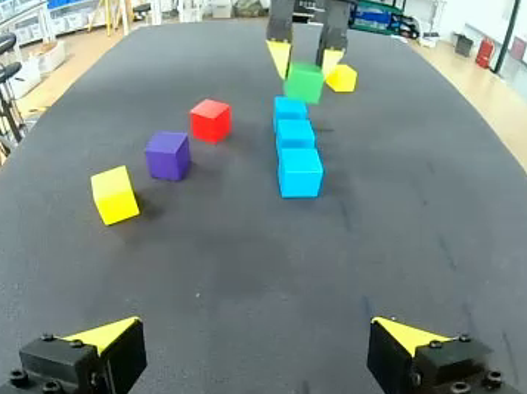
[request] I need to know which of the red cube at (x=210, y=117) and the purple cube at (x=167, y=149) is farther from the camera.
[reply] red cube
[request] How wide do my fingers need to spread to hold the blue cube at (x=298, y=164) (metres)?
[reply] 0.033
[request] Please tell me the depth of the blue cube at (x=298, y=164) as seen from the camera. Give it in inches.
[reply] 9.5
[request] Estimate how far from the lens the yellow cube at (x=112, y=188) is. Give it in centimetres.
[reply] 21.2
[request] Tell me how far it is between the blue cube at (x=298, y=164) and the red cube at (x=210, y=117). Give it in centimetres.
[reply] 10.2
